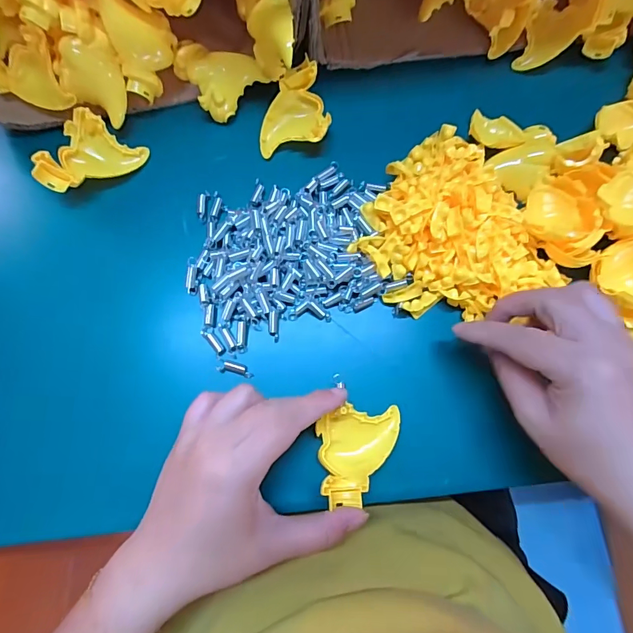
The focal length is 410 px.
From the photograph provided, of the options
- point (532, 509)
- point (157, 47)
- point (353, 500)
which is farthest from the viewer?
point (532, 509)

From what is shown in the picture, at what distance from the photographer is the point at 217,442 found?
0.245m

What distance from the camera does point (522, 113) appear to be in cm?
38.3

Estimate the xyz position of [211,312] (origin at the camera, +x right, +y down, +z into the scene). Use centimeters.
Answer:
(-7.9, -0.3, 30.7)

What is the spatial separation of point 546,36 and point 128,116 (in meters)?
0.364

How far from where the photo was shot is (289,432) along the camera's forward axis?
244mm

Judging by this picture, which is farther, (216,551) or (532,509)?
(532,509)

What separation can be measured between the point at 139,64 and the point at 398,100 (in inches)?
8.74

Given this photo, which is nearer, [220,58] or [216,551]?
[216,551]

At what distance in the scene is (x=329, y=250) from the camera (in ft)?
0.997

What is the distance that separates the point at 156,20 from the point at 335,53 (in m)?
0.142

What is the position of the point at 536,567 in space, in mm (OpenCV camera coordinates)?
(245, 279, 461)

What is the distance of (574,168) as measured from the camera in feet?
1.016

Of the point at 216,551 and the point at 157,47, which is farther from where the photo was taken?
the point at 157,47

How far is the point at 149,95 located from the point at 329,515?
0.340 metres

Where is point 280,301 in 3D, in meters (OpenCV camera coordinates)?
(-0.027, -0.011, 0.307)

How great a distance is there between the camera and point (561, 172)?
0.317 metres

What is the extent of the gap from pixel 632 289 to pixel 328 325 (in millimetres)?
226

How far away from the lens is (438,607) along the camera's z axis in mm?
246

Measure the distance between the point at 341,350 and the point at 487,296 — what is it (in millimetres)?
115

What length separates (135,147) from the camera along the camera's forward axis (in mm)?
328

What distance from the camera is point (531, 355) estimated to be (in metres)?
0.232

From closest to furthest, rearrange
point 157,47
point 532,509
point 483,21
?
point 157,47
point 483,21
point 532,509
